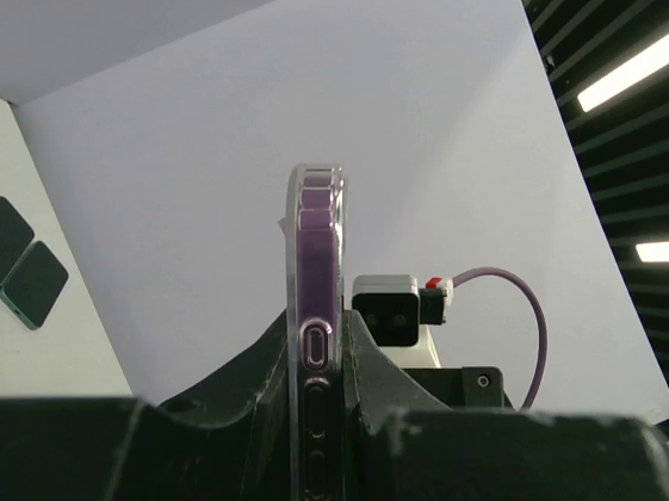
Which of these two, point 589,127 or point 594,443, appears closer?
point 594,443

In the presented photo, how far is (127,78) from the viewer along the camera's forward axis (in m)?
0.85

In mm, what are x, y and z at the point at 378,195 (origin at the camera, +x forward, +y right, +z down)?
(880, 83, -103)

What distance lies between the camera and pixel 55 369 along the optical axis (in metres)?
0.60

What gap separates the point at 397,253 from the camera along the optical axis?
880mm

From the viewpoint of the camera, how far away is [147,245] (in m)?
0.83

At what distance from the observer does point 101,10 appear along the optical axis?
70.8 cm

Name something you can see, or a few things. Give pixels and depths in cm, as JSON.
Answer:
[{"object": "phone", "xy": [316, 271], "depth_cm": 9.8}]

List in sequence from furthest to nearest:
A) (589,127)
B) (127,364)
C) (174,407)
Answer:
(589,127) → (127,364) → (174,407)

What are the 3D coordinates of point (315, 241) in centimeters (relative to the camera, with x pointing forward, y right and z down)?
(9.8, -0.4, -0.2)

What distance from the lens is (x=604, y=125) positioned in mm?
2612

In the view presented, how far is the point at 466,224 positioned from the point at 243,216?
418 millimetres

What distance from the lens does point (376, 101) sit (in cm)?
88.6

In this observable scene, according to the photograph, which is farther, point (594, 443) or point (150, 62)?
point (150, 62)

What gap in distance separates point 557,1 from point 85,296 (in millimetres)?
2782

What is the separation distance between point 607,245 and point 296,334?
39.06 inches

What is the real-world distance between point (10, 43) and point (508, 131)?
84.6cm

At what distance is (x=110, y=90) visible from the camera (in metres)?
0.84
